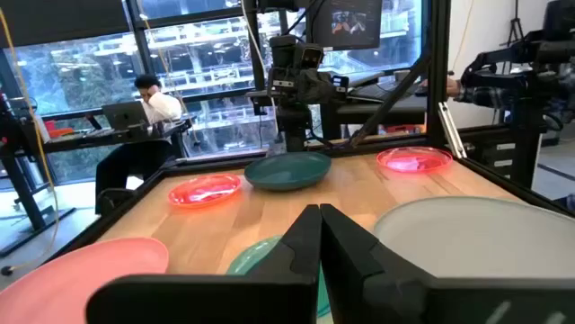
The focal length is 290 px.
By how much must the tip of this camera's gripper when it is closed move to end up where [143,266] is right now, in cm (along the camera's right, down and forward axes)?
(-22.1, 12.7, 30.6)

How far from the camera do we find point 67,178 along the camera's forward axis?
340.8cm

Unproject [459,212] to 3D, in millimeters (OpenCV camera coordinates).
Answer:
(254, 71, 432)

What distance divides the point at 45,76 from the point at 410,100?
390.2 centimetres

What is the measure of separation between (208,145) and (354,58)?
2018 mm

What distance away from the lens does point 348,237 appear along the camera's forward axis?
3.03 inches

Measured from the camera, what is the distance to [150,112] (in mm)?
2288

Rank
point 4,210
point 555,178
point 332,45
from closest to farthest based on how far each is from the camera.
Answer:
point 332,45 < point 555,178 < point 4,210

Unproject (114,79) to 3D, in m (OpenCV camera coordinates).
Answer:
(-1.976, -0.962, 3.249)

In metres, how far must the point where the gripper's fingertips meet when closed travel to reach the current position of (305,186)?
0.508

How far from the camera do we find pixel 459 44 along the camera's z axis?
3143 mm

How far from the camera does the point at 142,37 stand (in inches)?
124.24

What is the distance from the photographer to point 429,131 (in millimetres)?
749

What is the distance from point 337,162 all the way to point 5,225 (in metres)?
3.466

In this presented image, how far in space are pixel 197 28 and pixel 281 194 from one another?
316.7cm

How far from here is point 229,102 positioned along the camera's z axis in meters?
3.365

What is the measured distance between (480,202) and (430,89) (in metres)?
0.380

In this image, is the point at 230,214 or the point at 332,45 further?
the point at 332,45

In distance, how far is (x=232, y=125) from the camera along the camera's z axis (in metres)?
3.427

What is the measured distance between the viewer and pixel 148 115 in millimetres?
2263

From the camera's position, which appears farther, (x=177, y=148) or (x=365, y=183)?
(x=177, y=148)

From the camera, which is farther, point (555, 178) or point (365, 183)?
point (555, 178)

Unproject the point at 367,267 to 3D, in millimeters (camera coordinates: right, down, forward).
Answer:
(16, 22, 61)

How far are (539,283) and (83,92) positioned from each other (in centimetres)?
410.2

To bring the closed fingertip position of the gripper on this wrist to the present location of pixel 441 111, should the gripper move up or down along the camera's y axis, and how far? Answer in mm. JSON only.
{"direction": "up", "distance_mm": 152}

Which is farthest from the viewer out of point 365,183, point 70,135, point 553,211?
point 70,135

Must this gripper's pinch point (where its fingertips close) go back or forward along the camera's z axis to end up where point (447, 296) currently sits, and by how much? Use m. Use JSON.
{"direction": "back", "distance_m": 0.075}
